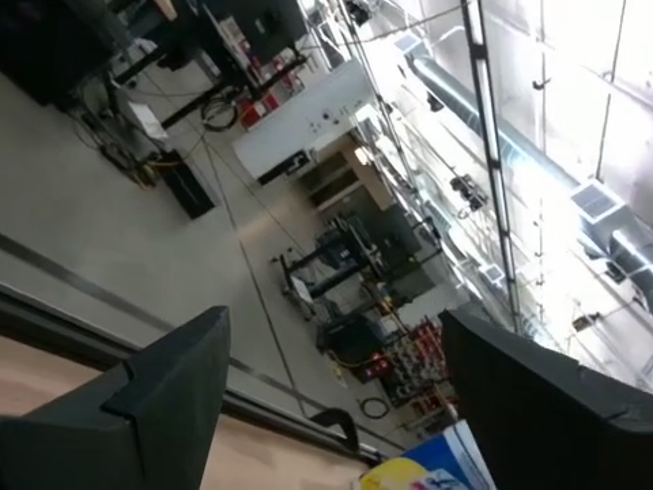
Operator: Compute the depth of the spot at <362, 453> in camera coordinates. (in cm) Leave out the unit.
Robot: 68.9
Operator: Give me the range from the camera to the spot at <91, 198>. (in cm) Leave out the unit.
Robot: 180.5
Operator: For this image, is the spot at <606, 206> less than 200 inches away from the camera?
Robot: yes
